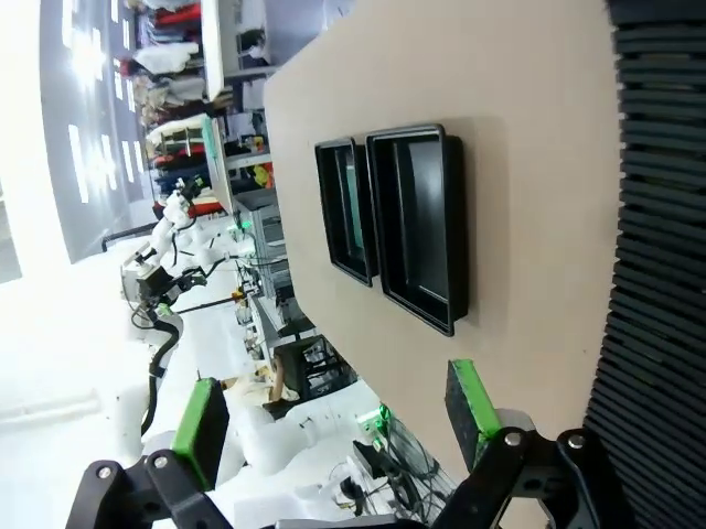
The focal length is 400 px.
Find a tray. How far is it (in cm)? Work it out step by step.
Position in the image: (417, 175)
Opposite edges: (412, 127), (432, 326)
Size in the image = sqrt((432 - 412)^2 + (326 - 127)^2) = 200 px
Real size ≈ 19.3 cm
Distance from the camera = focal length * real size / size in the image = 400 * 19.3 / 200 = 38.6 cm
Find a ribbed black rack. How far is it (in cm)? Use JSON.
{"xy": [645, 412], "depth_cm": 18.2}
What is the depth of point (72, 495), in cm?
259.3
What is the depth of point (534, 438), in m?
0.098
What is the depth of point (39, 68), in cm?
278.7
